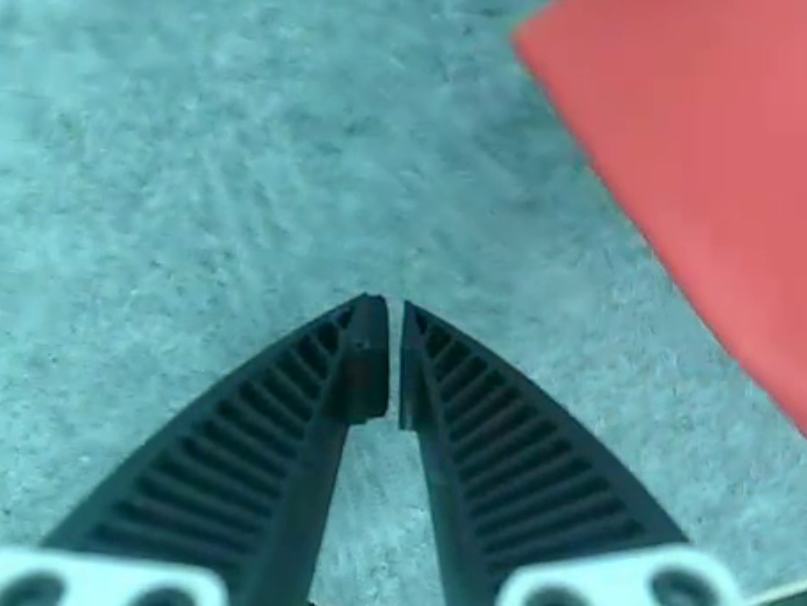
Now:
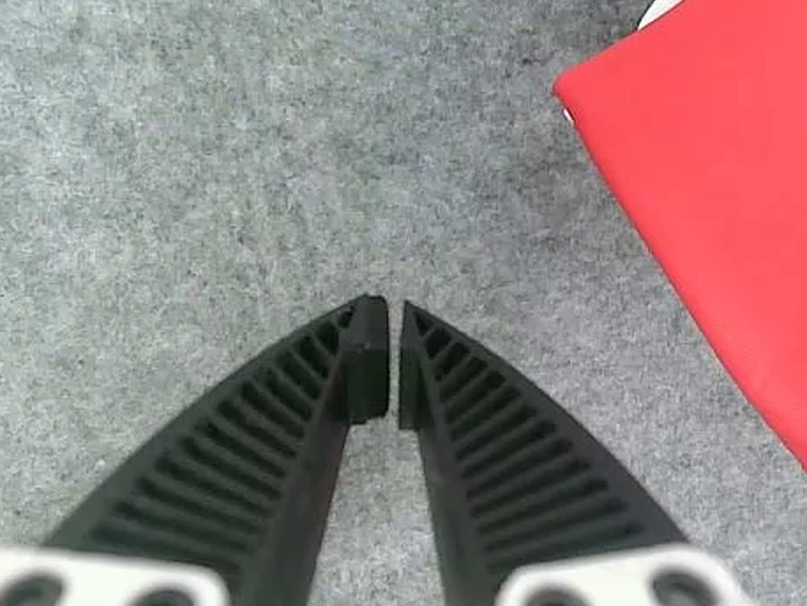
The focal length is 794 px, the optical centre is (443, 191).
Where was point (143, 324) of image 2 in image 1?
[112, 317]
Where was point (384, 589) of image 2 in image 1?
[383, 567]
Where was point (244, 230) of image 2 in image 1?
[205, 215]
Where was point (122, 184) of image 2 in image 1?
[75, 177]
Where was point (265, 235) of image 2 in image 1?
[228, 218]
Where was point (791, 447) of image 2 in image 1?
[789, 411]
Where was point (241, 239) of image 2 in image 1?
[202, 224]
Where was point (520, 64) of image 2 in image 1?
[480, 15]
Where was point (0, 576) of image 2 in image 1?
on the gripper
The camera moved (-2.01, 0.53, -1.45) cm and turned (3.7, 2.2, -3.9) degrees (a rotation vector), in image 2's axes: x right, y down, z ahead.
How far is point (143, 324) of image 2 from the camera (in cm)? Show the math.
Match in image 1: (112, 317)
Lens distortion: small
Without the rotation = (112, 317) rotated by (-3.7, -2.2, 3.9) degrees = (62, 348)
Shift in x = 62 − 143 = -81 px
Pixels from centre = 62 − 443 = -381 px
Depth = (focal length × move right − pixels from centre × move ahead) ÷ shift = (794 × (-2.01) − (-381) × (-1.45)) ÷ (-81) = (-1595.94 − 552.45) ÷ (-81) = -2148.39 ÷ (-81) = 26.5 cm
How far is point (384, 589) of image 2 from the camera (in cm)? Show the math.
Match in image 1: (383, 567)
Lens distortion: small
Without the rotation = (383, 567) rotated by (-3.7, -2.2, 3.9) degrees = (321, 627)
Shift in x = 321 − 384 = -63 px
Pixels from centre = 321 − 443 = -122 px
Depth = (focal length × move right − pixels from centre × move ahead) ÷ shift = (794 × (-2.01) − (-122) × (-1.45)) ÷ (-63) = (-1595.94 − 176.9) ÷ (-63) = -1772.84 ÷ (-63) = 28.1 cm
